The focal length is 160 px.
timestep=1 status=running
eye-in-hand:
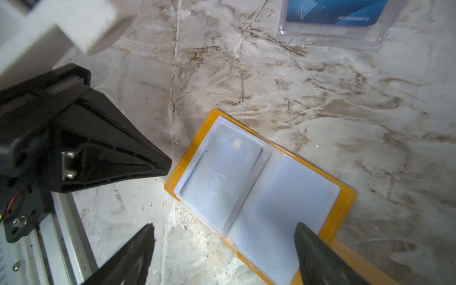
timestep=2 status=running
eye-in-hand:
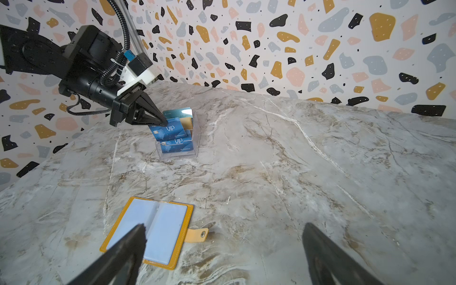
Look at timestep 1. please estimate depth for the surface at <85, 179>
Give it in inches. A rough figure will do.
5 in

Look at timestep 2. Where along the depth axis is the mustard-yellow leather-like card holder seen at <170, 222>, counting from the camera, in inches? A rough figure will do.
12 in

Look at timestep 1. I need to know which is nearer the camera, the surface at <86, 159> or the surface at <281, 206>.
the surface at <86, 159>

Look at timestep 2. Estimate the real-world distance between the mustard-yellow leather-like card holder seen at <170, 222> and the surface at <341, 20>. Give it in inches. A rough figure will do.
23 in

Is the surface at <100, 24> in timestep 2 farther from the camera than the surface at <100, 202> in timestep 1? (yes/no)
yes

